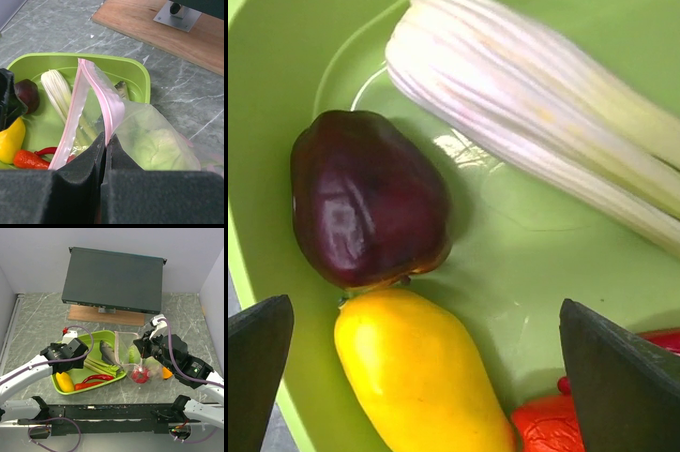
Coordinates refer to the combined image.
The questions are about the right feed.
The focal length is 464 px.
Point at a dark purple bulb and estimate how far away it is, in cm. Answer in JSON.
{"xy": [365, 198], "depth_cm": 18.4}
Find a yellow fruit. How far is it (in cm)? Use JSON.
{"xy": [421, 385], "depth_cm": 21.3}
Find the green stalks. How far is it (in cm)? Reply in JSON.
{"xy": [634, 178], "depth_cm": 19.4}
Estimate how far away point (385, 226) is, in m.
0.19
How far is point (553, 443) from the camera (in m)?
0.23
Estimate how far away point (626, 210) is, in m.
0.21
